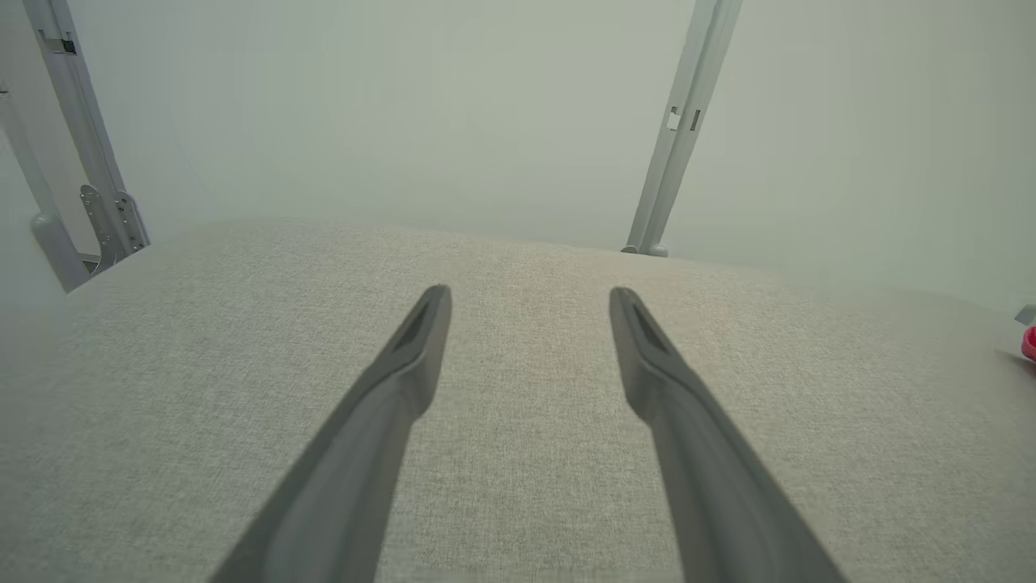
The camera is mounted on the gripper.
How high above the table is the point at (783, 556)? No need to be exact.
146 millimeters.
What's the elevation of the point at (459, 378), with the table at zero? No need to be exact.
0 millimeters.
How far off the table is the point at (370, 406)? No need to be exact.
141 millimeters.
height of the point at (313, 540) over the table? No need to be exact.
139 millimeters.
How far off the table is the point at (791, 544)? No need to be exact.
146 millimeters.
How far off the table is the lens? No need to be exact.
199 millimeters.
